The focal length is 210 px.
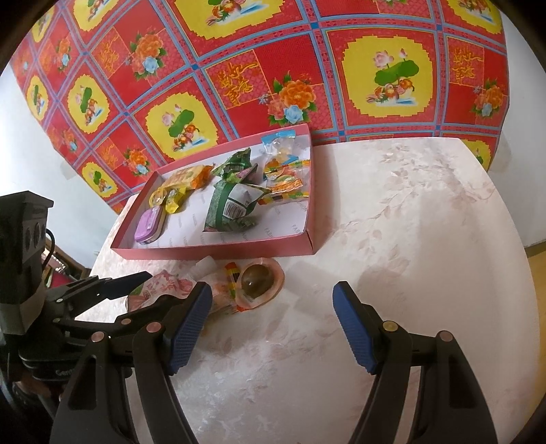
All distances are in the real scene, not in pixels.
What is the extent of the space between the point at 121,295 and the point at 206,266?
97 millimetres

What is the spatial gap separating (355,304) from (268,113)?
243mm

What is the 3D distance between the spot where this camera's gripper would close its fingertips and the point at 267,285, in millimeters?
34

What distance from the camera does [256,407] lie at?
0.11 meters

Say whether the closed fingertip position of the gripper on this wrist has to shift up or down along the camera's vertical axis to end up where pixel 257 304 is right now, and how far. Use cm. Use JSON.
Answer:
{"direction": "down", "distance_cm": 2.3}

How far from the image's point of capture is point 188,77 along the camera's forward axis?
20.0cm

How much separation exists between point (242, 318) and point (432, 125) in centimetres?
32.3

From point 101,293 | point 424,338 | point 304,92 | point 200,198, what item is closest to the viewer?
point 424,338

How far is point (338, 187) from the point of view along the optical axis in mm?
207

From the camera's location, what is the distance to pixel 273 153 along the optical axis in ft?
0.80

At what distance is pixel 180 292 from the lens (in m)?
0.15

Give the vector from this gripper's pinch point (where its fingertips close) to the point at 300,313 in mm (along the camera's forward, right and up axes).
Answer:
(17, 19, -26)

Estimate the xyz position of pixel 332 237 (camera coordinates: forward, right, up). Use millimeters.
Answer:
(175, 51, -8)

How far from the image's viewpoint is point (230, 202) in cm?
18.4

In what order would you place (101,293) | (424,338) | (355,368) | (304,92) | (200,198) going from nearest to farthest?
(424,338) → (355,368) → (101,293) → (304,92) → (200,198)

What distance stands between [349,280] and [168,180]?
29.8 cm

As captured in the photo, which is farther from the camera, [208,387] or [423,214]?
[423,214]

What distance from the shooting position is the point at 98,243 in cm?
70.8

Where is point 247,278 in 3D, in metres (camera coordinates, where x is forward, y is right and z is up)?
(0.164, -0.020, -0.039)

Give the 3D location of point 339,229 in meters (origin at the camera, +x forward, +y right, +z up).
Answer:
(0.178, 0.057, 0.000)

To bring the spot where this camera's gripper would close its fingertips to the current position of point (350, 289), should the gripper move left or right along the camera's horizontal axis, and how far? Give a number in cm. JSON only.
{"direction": "right", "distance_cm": 4.0}

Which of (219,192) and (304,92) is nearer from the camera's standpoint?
(219,192)

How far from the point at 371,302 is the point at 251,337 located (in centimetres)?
9.3

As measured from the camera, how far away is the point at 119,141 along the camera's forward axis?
0.922 feet

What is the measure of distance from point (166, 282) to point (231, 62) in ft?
0.81

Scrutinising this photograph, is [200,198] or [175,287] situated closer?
[175,287]

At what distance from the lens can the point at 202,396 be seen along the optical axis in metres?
0.12
